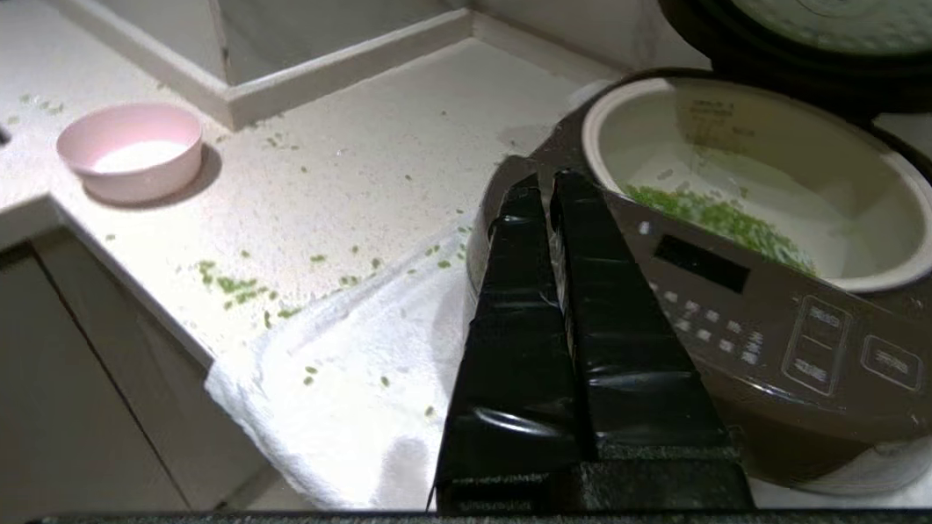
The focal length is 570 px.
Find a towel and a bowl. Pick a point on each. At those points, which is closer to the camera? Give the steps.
Towel: at (335, 391), depth ≈ 40.1 cm
Bowl: at (127, 147), depth ≈ 58.2 cm
Depths: 40.1 < 58.2
Answer: towel
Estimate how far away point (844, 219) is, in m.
0.45
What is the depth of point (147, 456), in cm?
82.0
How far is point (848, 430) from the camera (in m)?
0.22
